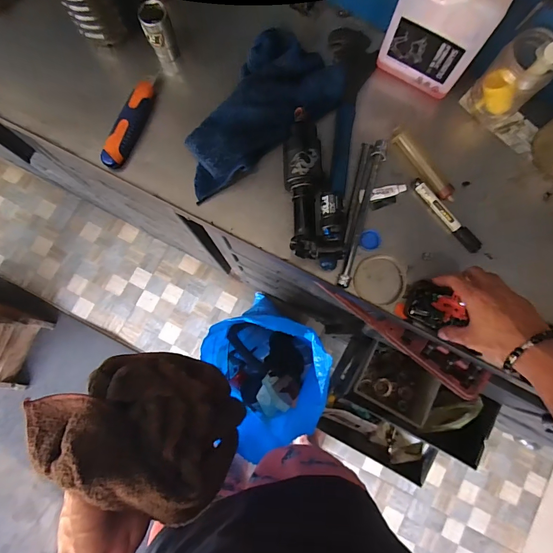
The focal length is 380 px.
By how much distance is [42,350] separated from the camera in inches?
57.10

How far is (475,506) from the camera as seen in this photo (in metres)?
1.330

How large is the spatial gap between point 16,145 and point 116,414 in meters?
0.742

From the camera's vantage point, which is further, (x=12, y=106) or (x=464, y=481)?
(x=464, y=481)

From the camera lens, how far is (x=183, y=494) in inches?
13.84

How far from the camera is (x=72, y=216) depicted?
5.002 ft

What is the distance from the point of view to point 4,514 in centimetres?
130.1

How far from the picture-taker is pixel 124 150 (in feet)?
1.902

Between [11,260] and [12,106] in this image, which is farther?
[11,260]

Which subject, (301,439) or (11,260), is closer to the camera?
(301,439)

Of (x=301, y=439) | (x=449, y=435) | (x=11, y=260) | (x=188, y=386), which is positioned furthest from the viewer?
(x=11, y=260)

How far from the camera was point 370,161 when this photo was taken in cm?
57.9

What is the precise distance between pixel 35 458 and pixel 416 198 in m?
0.578

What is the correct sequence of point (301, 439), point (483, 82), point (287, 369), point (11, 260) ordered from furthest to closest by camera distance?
1. point (11, 260)
2. point (301, 439)
3. point (287, 369)
4. point (483, 82)

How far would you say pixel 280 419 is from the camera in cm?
109.5

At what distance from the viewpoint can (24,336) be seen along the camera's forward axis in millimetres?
1385

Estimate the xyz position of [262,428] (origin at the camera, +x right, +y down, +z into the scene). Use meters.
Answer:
(-0.034, 0.384, 0.950)

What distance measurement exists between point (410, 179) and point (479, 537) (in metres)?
1.397

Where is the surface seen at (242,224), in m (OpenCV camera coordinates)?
(-0.052, -0.078, 0.568)

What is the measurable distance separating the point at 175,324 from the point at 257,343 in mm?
463

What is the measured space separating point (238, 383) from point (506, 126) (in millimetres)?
921

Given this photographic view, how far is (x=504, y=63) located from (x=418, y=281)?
30.6cm

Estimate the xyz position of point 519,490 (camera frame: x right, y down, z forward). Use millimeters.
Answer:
(874, 767, 1337)
